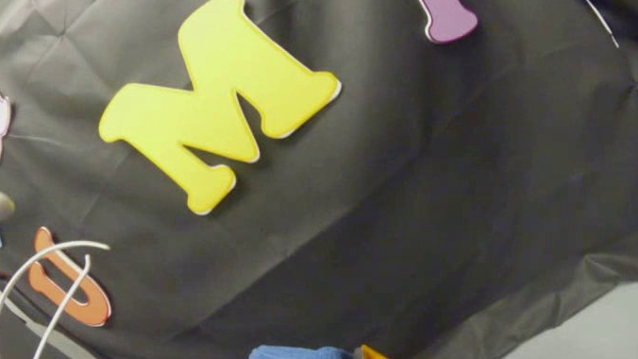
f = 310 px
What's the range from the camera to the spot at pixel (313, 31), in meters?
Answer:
0.434 m
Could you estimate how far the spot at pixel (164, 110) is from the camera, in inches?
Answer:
17.1 in
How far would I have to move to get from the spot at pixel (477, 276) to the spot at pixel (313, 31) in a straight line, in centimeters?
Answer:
76.8 cm
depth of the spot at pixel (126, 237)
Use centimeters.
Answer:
50.9 cm
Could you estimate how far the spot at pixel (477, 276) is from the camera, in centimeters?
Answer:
70.8 cm
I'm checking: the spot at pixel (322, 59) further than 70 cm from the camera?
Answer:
no
